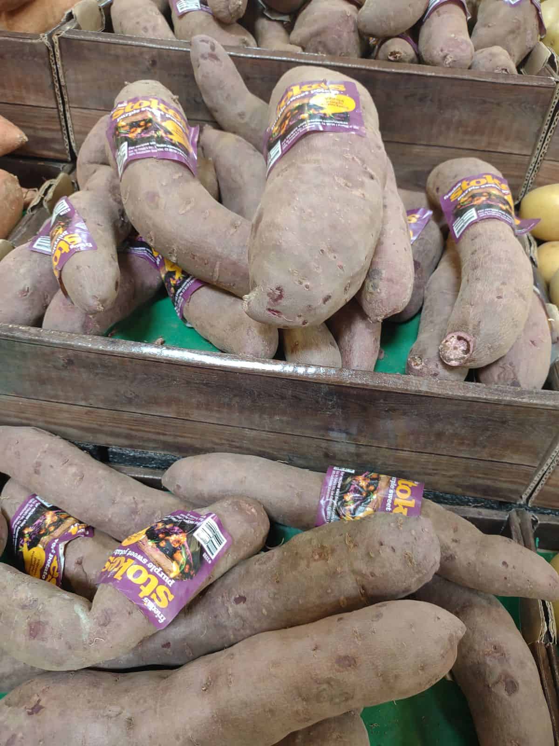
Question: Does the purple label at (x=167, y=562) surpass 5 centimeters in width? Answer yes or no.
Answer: Yes.

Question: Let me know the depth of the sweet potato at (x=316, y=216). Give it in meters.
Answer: 0.590 meters.

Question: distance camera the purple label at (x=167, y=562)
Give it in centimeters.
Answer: 56.1 centimeters.

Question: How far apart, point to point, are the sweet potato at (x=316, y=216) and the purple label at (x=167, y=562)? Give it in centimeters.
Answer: 30.5 centimeters.

